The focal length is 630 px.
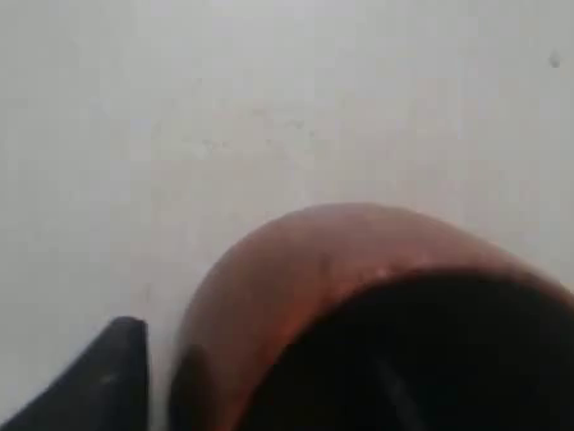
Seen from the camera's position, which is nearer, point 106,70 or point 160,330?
point 160,330

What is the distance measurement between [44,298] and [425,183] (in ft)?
0.327

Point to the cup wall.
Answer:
(356, 285)

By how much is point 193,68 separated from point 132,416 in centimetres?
9.5

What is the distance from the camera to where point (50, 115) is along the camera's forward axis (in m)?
0.150

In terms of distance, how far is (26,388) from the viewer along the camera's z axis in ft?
0.482

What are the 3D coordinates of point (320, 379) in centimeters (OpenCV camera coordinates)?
(0.7, 3.7, 14.5)

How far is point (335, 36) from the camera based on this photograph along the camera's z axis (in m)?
0.164

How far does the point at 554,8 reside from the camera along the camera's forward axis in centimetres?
17.6

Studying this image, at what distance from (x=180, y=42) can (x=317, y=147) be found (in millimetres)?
44

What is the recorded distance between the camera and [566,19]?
0.176m

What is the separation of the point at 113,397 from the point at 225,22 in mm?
103

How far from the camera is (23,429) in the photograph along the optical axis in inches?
3.02

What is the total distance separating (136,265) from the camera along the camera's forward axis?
15.2 cm

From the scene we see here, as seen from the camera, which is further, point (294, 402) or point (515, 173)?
point (515, 173)

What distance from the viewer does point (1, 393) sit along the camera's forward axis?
146 millimetres

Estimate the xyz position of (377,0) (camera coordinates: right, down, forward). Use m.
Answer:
(0.024, -0.057, 0.166)
